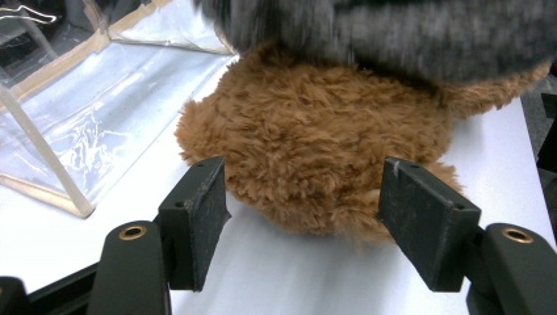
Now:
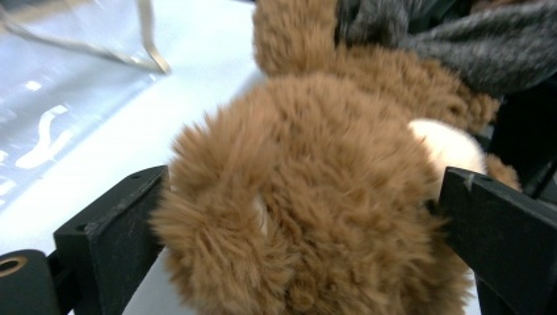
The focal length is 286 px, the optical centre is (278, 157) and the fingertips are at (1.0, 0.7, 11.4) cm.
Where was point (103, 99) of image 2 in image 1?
[187, 80]
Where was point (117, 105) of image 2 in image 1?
[200, 83]
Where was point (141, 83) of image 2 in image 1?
[215, 64]
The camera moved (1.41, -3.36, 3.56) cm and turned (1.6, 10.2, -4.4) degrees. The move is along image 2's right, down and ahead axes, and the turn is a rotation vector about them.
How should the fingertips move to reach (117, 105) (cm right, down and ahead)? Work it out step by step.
Match in image 1: (200, 83)
Lens distortion: small
Without the rotation = (200, 83) rotated by (-1.6, -10.2, 4.4) degrees = (149, 79)
Parallax in x = 149 - 117 = 32 px
Pixels from centre = 149 - 278 = -129 px
Depth = (focal length · move right - pixels from centre · move ahead) / parallax = (286 · 1.41 - (-129) · 3.56) / 32 = (403.26 - (-459.24)) / 32 = 862.5 / 32 = 27.0 cm
Right of the camera ≈ -15.4 cm
Down from the camera ≈ -4.9 cm
Offset = (right, down, depth) - fingertips = (-15.4, -4.9, 27.0) - (1.0, 0.7, 11.4) = (-16.4, -5.6, 15.6) cm
Between the fingers? no
